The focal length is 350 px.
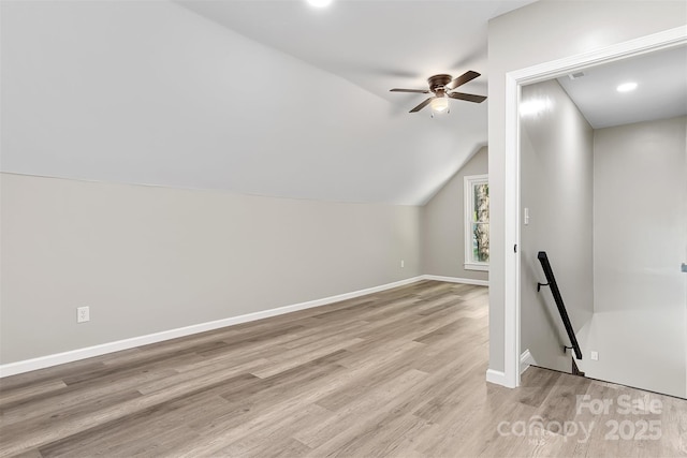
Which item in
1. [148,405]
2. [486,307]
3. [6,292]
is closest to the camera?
[148,405]

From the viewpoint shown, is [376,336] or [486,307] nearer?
[376,336]

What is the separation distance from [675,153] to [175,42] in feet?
20.7

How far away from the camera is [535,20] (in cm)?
230

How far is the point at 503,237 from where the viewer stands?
7.90 feet

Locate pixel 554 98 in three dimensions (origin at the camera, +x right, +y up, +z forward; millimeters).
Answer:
(2145, 1332, 3516)

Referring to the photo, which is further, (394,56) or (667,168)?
(667,168)

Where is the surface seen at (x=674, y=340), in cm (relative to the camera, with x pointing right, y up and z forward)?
(446, -150, 465)

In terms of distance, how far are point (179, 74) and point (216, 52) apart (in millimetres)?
336

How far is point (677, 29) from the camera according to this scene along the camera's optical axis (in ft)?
6.00

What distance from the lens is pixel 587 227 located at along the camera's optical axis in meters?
5.17

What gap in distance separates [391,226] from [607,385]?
4304 mm

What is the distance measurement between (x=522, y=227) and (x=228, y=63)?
269cm

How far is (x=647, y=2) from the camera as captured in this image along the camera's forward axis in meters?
1.91

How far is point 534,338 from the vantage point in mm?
2941

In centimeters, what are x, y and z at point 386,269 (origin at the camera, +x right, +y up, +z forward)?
(79, -74, 627)

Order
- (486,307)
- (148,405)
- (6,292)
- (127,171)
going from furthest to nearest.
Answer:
(486,307)
(127,171)
(6,292)
(148,405)

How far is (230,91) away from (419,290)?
4444 mm

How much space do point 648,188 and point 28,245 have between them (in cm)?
731

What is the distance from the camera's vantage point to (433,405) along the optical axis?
6.98ft

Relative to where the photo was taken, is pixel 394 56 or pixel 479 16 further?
pixel 394 56

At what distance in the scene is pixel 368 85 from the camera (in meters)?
3.77

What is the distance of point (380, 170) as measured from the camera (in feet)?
17.4
